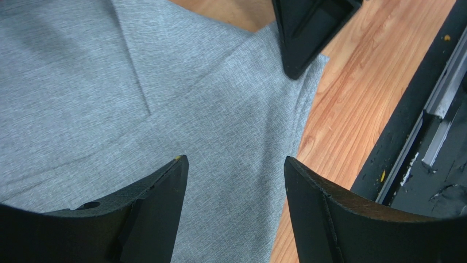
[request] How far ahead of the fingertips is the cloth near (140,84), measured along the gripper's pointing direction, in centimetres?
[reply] 8.4cm more.
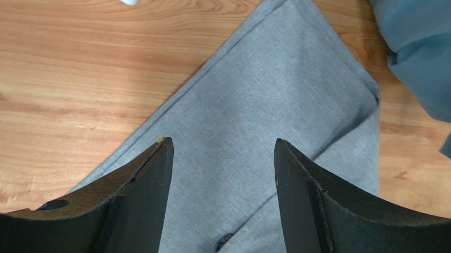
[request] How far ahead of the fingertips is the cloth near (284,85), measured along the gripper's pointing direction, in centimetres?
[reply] 17.5cm more.
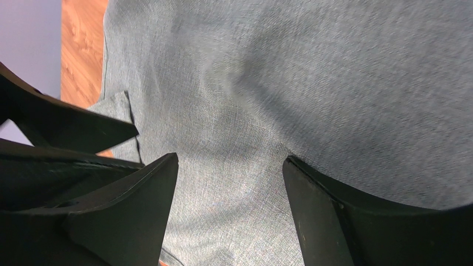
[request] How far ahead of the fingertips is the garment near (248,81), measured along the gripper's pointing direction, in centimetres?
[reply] 5.0cm more.
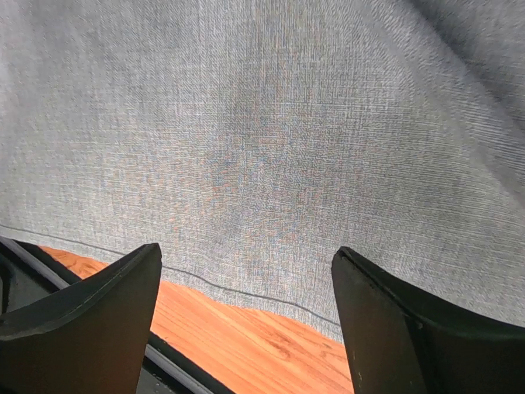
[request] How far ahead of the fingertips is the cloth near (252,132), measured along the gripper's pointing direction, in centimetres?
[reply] 7.8cm more.
